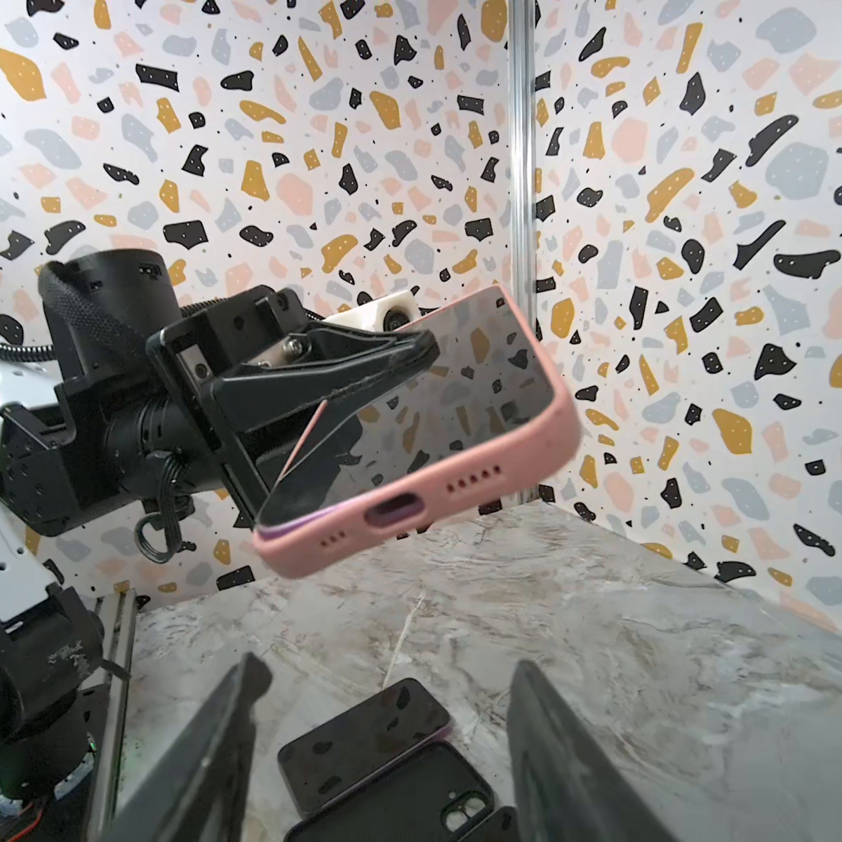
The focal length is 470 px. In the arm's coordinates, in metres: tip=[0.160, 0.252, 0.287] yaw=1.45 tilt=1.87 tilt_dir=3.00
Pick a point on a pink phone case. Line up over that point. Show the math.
Pink phone case: at (420, 504)
Spot straight below the gripper: (378, 685)
Offset right in the picture: about 0.010 m
Offset up in the picture: about 0.003 m
Picture right, in the arm's axes = (cos(yaw), sin(yaw)) = (cos(1.45), sin(1.45)) = (0.121, 0.993)
Picture up, in the arm's axes = (-sin(yaw), cos(yaw)) = (-0.993, 0.121)
Move = offset right * picture right + offset up * picture up = 0.010 * (0.121, 0.993) + 0.003 * (-0.993, 0.121) = (-0.002, 0.010) m
New position = tip + move = (0.160, 0.252) + (-0.002, 0.010) = (0.158, 0.262) m
Distance to move = sqrt((-0.002)^2 + 0.010^2) = 0.010 m
Lined up already (within 0.02 m)? 0.010 < 0.02, so yes
